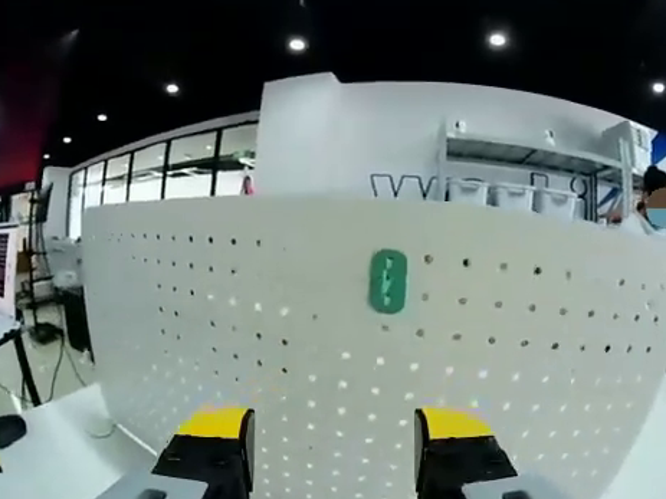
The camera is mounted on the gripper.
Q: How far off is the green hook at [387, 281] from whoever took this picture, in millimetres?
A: 203 millimetres
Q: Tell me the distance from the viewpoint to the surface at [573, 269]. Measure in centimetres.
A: 16.0 centimetres
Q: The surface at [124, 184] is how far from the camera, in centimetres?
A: 431.1 centimetres
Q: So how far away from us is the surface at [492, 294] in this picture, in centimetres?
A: 18.0 centimetres
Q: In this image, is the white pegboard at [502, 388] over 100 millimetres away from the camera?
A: yes
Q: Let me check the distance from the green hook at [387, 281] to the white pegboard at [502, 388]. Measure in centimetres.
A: 11.9 centimetres
